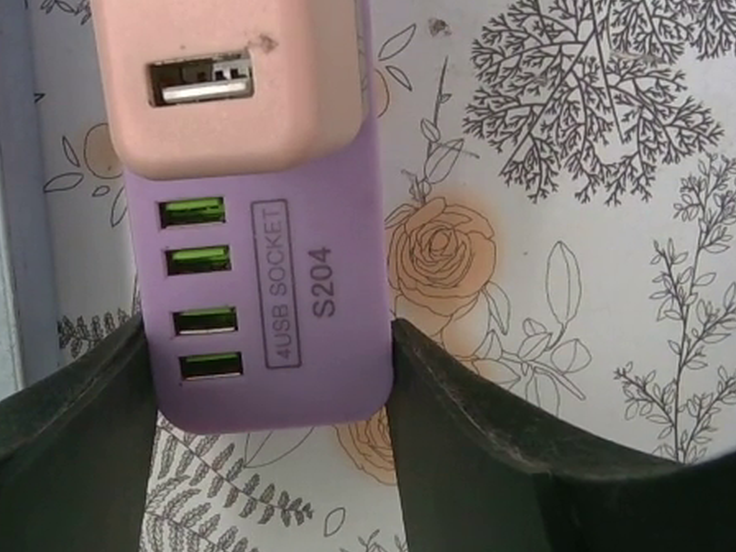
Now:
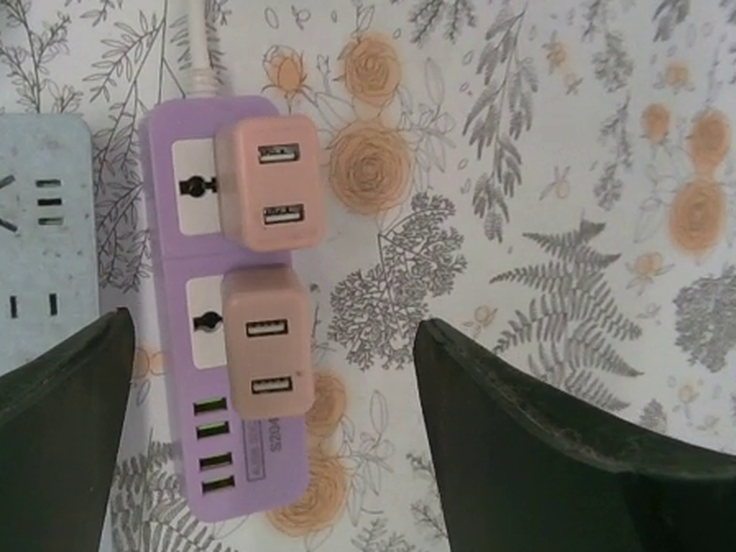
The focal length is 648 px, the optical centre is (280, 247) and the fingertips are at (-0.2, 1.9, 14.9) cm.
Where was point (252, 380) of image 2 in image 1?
[151, 65]
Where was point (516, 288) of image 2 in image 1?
out of view
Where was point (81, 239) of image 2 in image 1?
out of view
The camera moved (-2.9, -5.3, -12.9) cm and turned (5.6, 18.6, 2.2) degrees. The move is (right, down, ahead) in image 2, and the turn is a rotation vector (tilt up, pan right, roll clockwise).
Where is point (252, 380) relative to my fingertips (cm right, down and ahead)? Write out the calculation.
Same point in image 1: (151, 65)
Lens distortion: small
Corrected for the turn = (151, 65) rotated by (-5.6, -18.6, -2.2) degrees = (-93, 123)
Parallax in x = -93 - 252 = -345 px
Pixels from centre = -93 - 280 = -373 px
Depth = (focal length * move right - pixels from centre * move ahead) / parallax = (648 * (-2.9) - (-373) * (-12.9)) / (-345) = (-1879.2 - 4811.7) / (-345) = -6690.9 / (-345) = 19.4 cm
Right of the camera = (x - centre x) * depth / focal length = (252 - 280) * 19.4 / 648 = -0.8 cm
Down from the camera = (y - centre y) * depth / focal length = (380 - 247) * 19.4 / 648 = 4.0 cm
Offset = (right, down, depth) - fingertips = (-0.8, 4.0, 19.4) - (-0.2, 1.9, 14.9) = (-0.6, 2.1, 4.5) cm
If I closed now, would that point be between the fingertips? no
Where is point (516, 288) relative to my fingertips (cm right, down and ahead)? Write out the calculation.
Same point in image 1: out of view, so can't triangulate
Estimated depth ~ 31.3 cm
Right of the camera = (x - centre x) * depth / focal length = (516 - 280) * 31.3 / 648 = 11.4 cm
Down from the camera = (y - centre y) * depth / focal length = (288 - 247) * 31.3 / 648 = 2.0 cm
Offset = (right, down, depth) - fingertips = (11.4, 2.0, 31.3) - (-0.2, 1.9, 14.9) = (11.6, 0.1, 16.4) cm
If I closed now, would that point be between the fingertips? no
